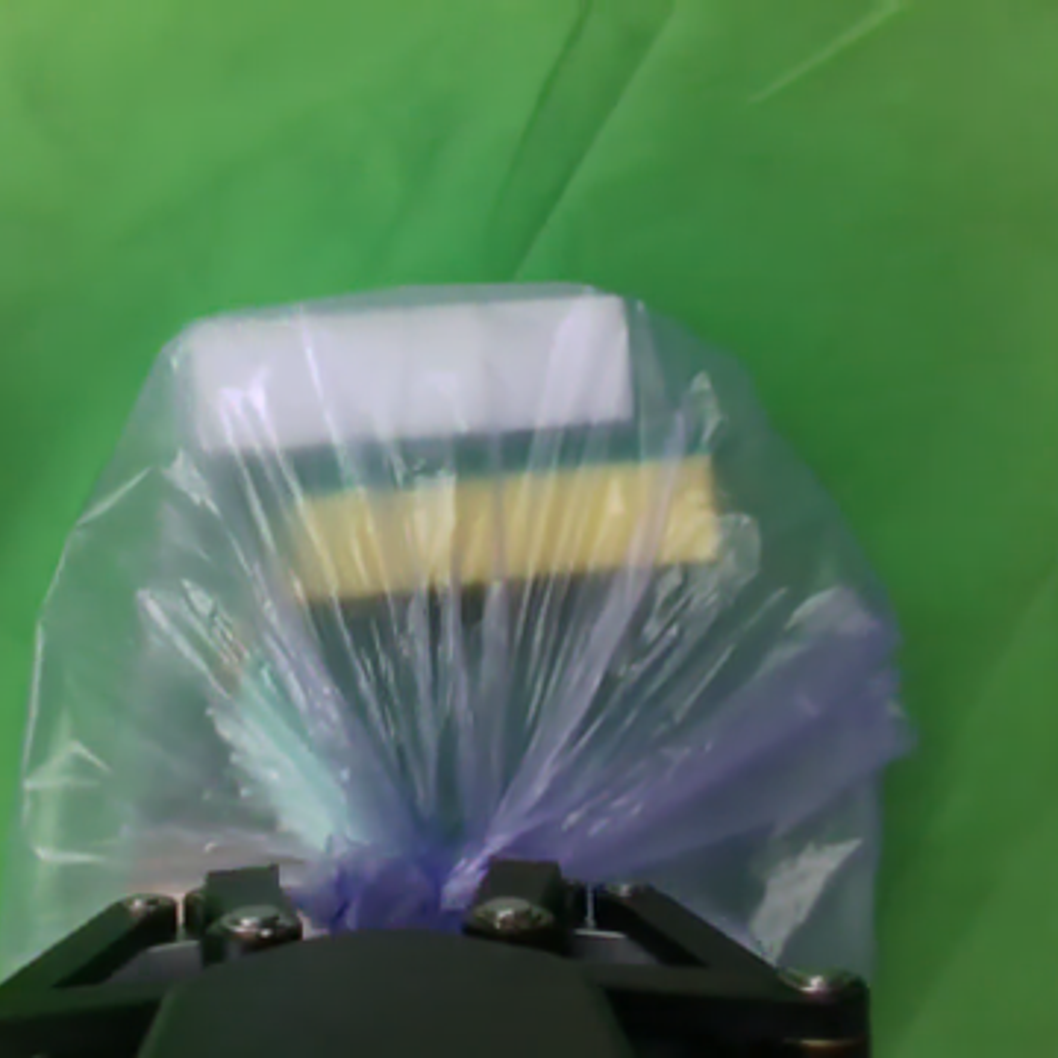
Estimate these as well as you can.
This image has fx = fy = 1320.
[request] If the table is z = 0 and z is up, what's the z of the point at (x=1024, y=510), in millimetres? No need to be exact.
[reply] 0
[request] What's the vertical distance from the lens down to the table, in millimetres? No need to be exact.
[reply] 364
